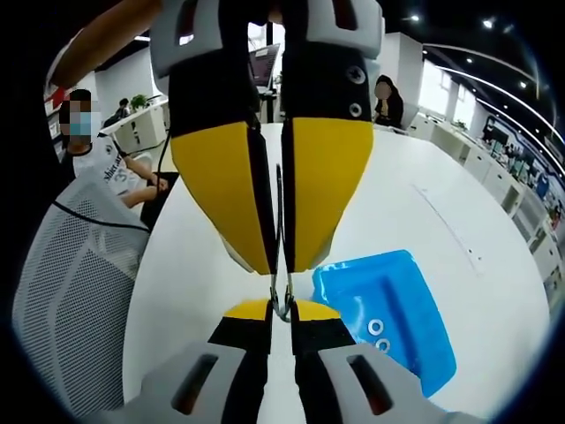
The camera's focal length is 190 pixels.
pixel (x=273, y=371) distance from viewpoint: 5.3 in
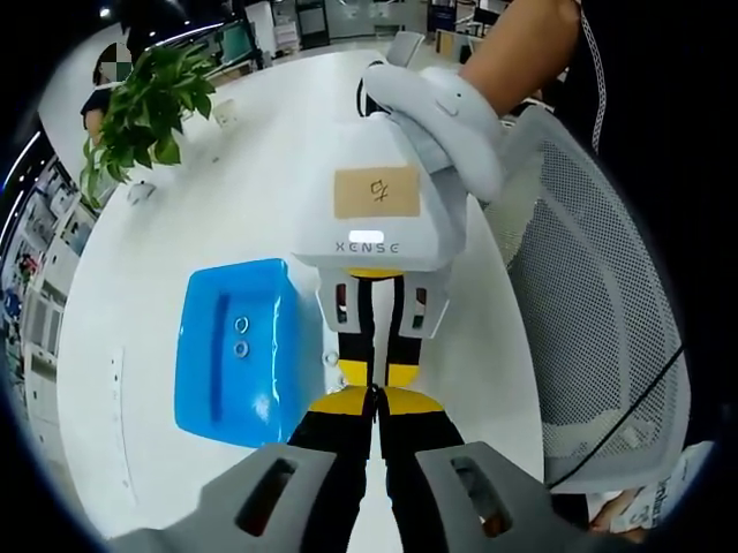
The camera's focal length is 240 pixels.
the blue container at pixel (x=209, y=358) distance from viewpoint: 8.3 in
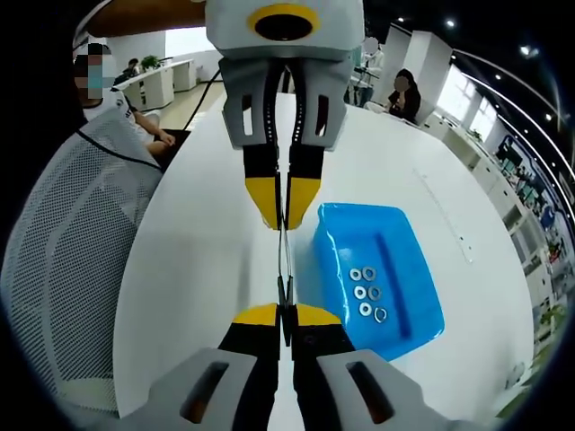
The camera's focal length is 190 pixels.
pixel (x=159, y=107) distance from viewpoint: 89.8 in
